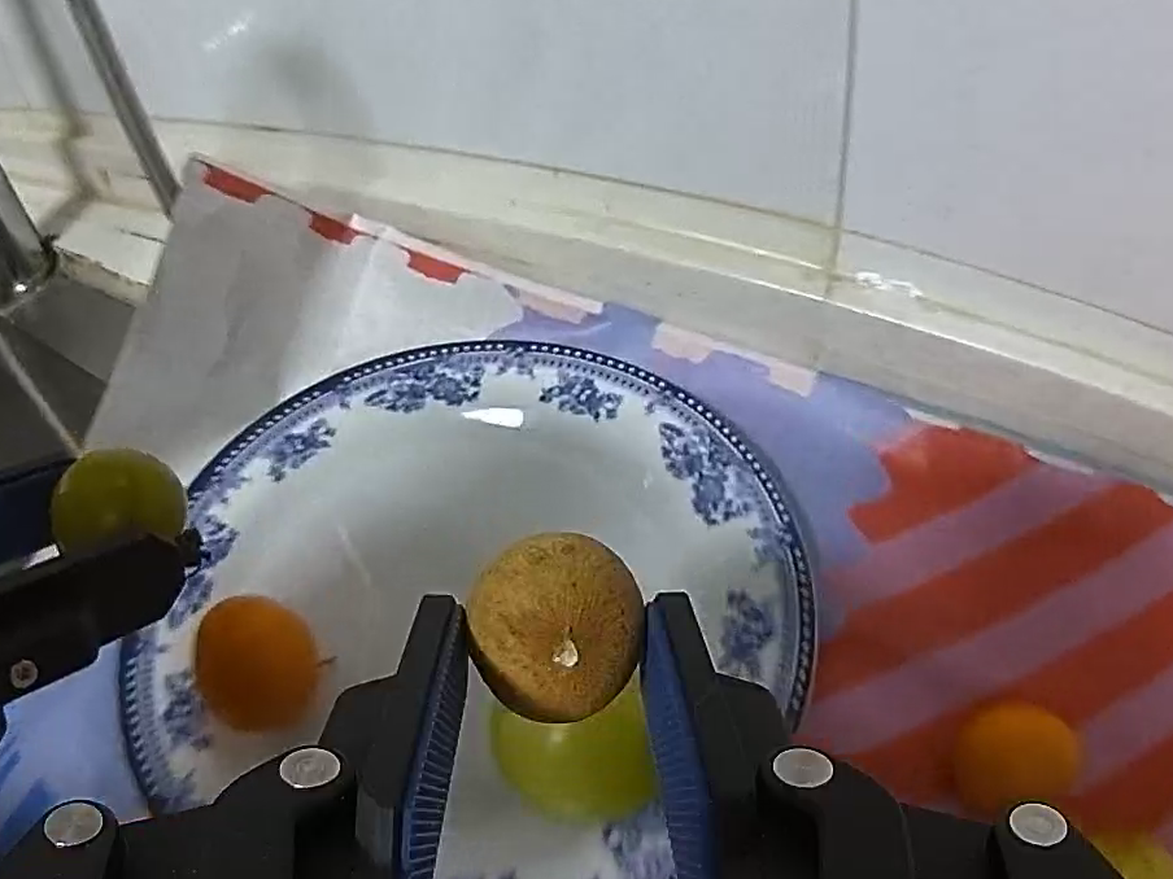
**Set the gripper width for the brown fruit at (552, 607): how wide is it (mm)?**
25 mm.

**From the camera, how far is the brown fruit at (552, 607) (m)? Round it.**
0.11 m.

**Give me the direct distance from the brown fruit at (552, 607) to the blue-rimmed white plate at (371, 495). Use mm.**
174 mm.

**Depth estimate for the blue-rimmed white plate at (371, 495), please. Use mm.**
273 mm.

